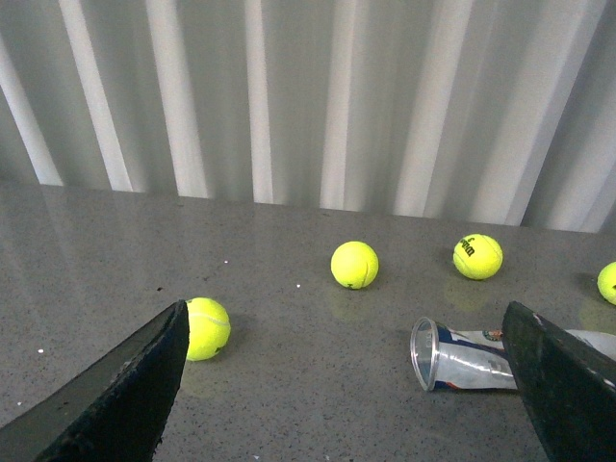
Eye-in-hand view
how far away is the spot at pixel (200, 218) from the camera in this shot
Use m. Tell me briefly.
Around 0.713 m.
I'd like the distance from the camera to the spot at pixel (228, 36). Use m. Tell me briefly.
Approximately 0.633 m.
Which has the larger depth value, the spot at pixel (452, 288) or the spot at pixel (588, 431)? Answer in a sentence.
That would be the spot at pixel (452, 288).
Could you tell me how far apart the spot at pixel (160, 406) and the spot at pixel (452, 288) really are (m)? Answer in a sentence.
It's about 0.543 m.
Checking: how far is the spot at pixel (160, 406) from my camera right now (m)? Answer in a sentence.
It's about 0.084 m away.
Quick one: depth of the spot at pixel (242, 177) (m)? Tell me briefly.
Maybe 0.771 m.
